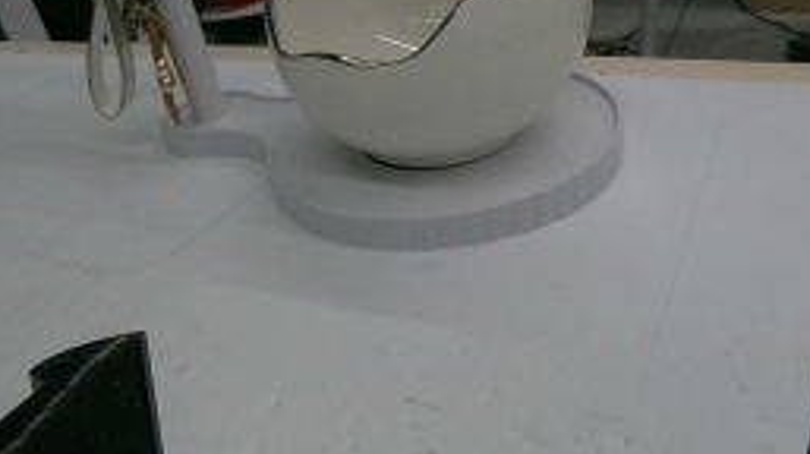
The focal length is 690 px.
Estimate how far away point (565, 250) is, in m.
0.262
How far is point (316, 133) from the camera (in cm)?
34.2
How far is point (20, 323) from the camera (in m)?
0.276
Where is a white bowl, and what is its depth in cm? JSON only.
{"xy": [430, 61], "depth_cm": 24.1}
